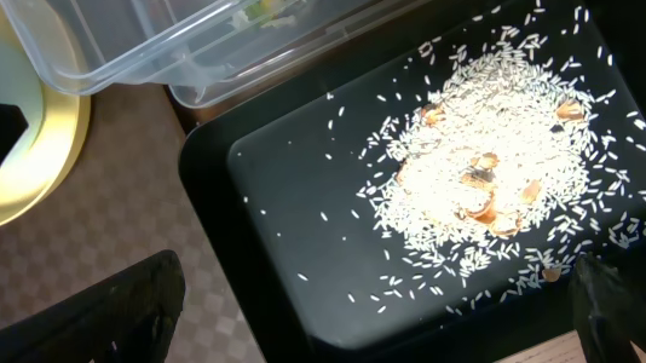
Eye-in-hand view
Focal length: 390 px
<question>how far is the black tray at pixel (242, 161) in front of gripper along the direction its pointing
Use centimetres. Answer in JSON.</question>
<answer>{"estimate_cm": 16.2}</answer>
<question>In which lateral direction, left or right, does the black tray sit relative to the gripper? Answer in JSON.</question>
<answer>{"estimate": "left"}</answer>
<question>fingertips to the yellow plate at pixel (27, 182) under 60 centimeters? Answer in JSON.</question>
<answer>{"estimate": true}</answer>
